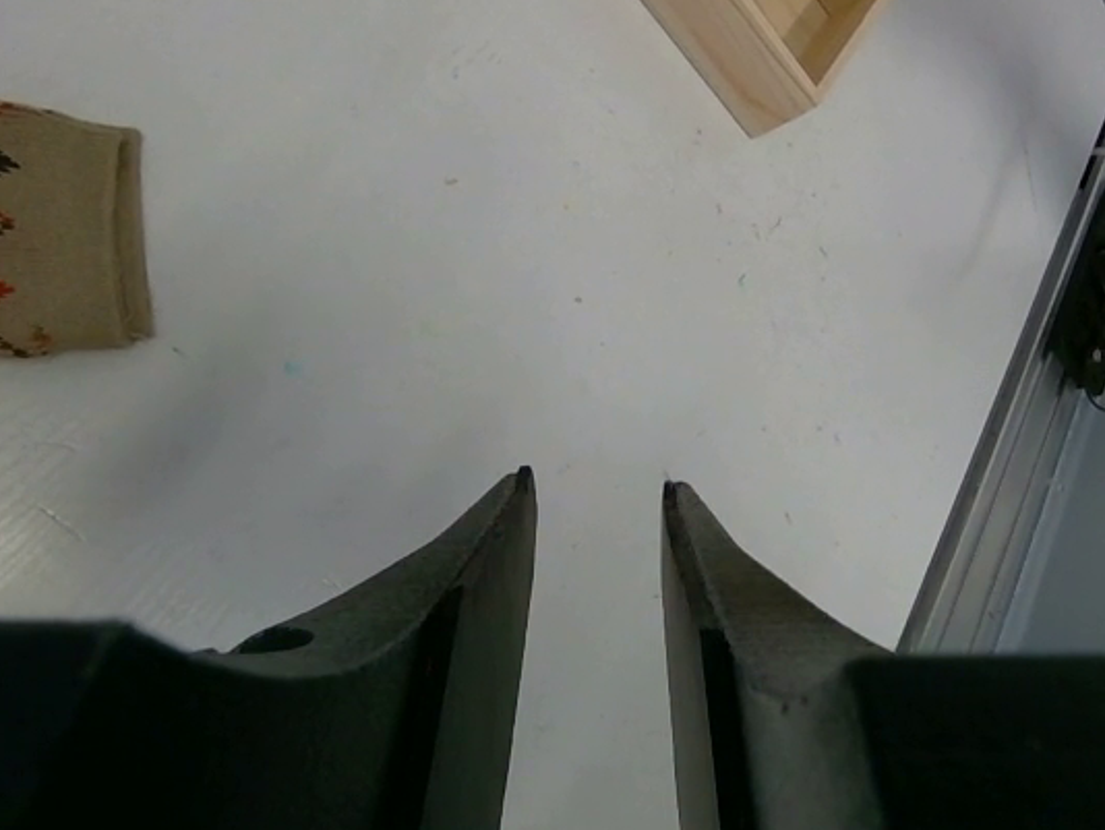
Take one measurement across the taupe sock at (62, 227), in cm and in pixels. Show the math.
True span ~ 7.3 cm
Edges: (62, 116), (62, 348)
Apparent span = 348 - 116 = 232 px
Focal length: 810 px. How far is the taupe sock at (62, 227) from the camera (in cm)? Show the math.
Depth = focal length * true span / apparent span = 810 * 7.3 / 232 = 25.5 cm
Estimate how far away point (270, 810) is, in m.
0.05
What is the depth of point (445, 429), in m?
0.33
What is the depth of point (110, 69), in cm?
27.1
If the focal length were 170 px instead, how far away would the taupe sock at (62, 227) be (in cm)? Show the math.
Depth = focal length * true span / apparent span = 170 * 7.3 / 232 = 5.3 cm
